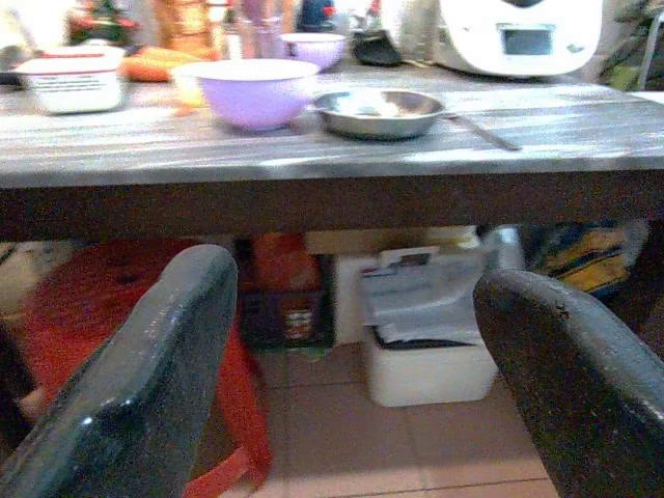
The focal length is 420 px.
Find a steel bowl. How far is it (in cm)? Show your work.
Location: (371, 121)
Edge pixels: (317, 112), (437, 116)
Size in the image = √((437 − 317)² + (116 − 112)²) = 120 px
Actual size ≈ 13.0 cm
Distance = focal length × actual size / size in the image = 420 × 13.0 / 120 = 45.5 cm
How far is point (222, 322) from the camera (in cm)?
9.1
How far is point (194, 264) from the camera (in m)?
0.087
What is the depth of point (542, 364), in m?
0.079
